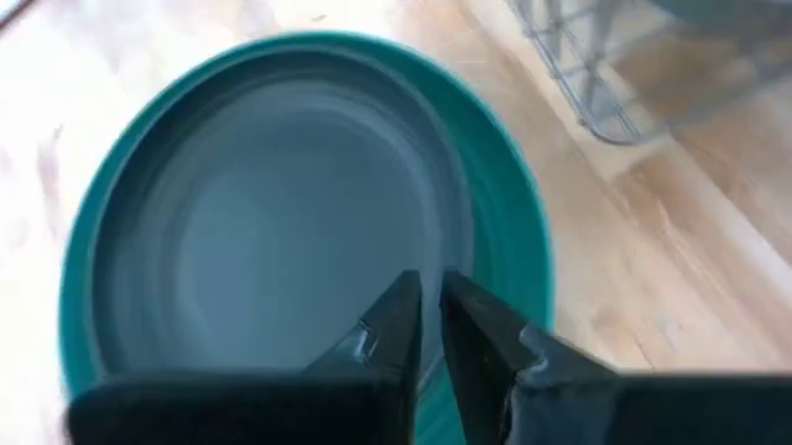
How far is the teal plate near (512, 261) laterally from where the fingertips are (m)? Return JSON. Count right as positive. Answer: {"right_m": 0.043}
Horizontal alignment with the grey plate near (290, 197) requires moving which way, left or right? Return JSON. Answer: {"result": "left"}
Moving forward 0.1 m along where it's aimed, does the hand stay short of the teal plate near (512, 261)? Return JSON. Answer: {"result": false}
In the direction the gripper is pointing, how far off is the grey plate near (290, 197) (m)? Return JSON. Answer: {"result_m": 0.101}
